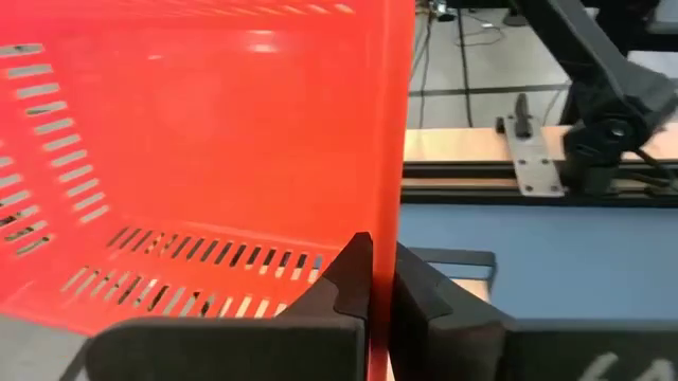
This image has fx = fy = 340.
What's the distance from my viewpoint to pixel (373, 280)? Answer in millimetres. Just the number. 81
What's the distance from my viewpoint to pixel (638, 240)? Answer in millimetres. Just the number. 404
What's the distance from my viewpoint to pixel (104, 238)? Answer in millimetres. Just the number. 217
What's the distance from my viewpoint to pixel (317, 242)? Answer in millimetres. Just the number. 200
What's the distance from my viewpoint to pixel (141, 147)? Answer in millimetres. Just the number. 203
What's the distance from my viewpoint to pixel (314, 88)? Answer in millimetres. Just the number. 163
